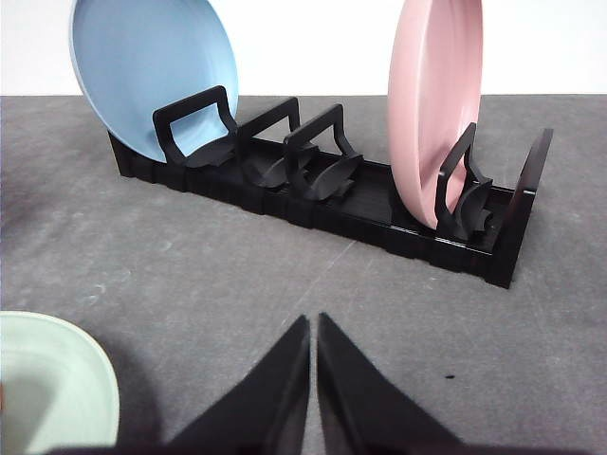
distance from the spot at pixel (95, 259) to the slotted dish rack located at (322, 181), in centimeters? ~20.4 cm
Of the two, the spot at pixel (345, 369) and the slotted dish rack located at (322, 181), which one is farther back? the slotted dish rack located at (322, 181)
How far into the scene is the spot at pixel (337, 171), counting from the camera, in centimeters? ~41.8 cm
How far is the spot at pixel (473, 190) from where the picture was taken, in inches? ~14.7 in
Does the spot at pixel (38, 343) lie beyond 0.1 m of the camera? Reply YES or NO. YES
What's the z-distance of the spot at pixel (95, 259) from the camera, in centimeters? ~34.6 cm
